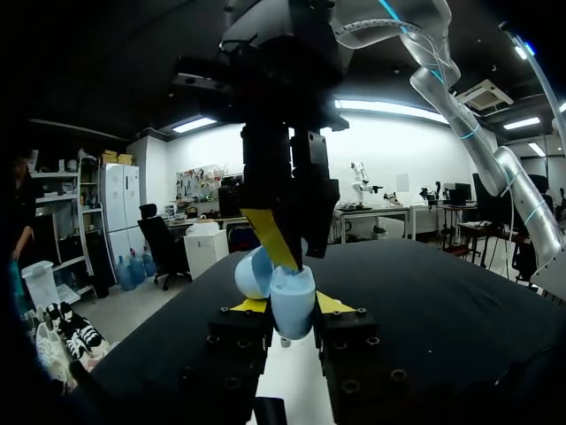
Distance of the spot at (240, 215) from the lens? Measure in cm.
Relative to the camera, the spot at (240, 215) sits at a depth of 260.5 centimeters.
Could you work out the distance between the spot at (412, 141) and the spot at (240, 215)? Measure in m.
The estimated distance from the spot at (240, 215) to the spot at (412, 141) is 3.268 meters.
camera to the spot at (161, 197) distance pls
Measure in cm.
The spot at (161, 197) appears at a camera distance of 295.9 centimeters.
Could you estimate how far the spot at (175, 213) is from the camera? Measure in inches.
The spot at (175, 213) has a depth from the camera of 116.4 inches.
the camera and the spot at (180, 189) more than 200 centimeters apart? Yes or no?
Yes
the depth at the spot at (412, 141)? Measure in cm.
Seen from the camera, the spot at (412, 141) lies at a depth of 272.2 centimeters.
